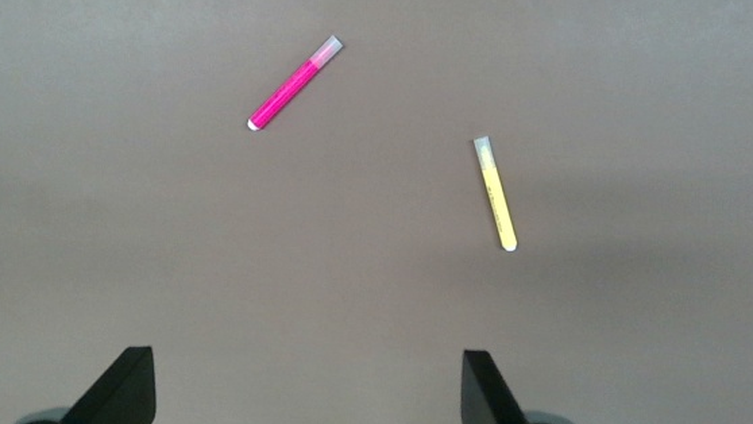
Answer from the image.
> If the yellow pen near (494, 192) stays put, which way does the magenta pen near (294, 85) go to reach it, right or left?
right
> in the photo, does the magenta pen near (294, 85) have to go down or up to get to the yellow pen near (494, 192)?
down
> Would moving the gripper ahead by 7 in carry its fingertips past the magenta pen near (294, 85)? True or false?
false
